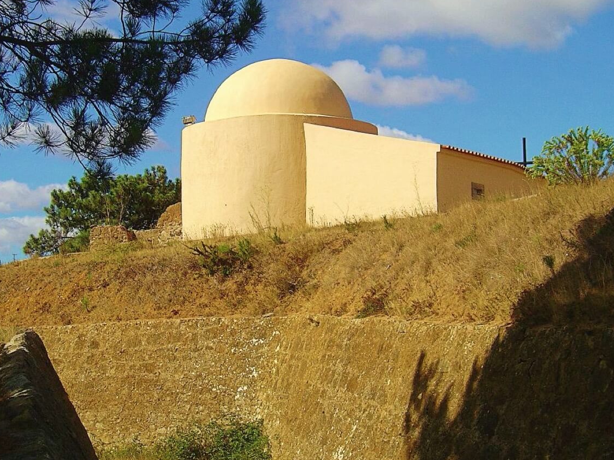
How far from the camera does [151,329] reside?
16.2 meters

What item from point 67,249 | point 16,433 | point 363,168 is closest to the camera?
point 16,433

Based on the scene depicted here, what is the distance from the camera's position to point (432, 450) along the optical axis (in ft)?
29.3

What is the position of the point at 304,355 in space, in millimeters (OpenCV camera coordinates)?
(-56, 2248, 13556)

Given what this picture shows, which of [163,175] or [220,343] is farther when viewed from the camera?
[163,175]

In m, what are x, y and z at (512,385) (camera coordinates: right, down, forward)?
(2.14, 1.63, 7.94)

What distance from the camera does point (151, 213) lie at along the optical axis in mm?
41407

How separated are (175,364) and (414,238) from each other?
18.6 ft

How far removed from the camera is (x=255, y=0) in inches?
349

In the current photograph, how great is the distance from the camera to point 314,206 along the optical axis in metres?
22.5

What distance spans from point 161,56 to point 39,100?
140 centimetres

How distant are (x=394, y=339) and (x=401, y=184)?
31.5 feet

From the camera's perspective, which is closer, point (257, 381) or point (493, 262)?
point (493, 262)

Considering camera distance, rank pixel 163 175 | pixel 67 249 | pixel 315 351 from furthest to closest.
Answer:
pixel 163 175 → pixel 67 249 → pixel 315 351

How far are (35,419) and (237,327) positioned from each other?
9.22 meters

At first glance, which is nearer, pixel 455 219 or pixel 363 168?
pixel 455 219

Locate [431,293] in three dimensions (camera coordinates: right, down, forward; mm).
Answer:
(1847, 942, 11284)

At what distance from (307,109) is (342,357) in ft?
42.6

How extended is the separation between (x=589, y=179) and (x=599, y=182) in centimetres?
62

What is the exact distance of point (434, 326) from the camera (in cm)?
1015

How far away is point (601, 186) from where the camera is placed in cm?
1084

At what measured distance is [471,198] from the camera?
68.0 feet

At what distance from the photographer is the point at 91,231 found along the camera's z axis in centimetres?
2762
